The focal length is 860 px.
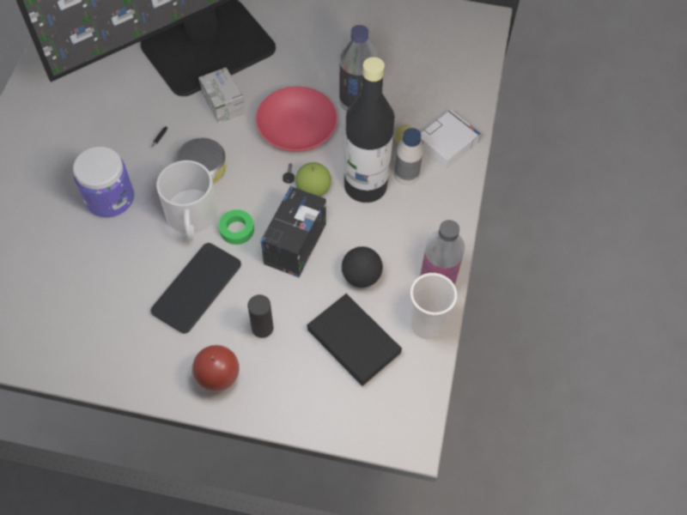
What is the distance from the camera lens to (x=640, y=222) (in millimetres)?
2504

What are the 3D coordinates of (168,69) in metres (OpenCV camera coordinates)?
(-0.325, -0.349, 1.604)

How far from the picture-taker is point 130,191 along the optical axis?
144.5 centimetres

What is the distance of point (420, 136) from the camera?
1408 mm

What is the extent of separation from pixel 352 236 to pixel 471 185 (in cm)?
23.3

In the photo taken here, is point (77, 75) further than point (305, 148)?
Yes

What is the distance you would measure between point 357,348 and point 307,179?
1.001ft

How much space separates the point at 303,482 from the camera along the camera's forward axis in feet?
6.933

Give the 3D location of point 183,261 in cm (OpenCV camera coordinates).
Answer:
(-26.3, 0.6, 141.4)

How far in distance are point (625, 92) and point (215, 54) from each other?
1.607m

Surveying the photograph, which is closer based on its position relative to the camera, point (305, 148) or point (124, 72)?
point (305, 148)

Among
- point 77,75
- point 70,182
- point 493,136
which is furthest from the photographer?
point 493,136

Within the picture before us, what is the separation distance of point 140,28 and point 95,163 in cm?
27.6

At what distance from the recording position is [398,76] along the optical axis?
1.618 meters

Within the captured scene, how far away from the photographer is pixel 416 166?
145.5cm

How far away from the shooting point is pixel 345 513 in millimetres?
2078

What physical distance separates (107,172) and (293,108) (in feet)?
1.208

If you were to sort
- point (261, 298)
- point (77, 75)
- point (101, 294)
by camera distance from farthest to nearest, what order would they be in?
point (77, 75) → point (101, 294) → point (261, 298)

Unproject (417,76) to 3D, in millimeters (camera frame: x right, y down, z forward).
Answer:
(139, -339, 1619)

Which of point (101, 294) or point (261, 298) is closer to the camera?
point (261, 298)

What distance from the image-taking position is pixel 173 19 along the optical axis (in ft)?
5.021

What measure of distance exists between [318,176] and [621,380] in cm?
121.7

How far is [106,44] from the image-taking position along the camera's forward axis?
148.3 cm
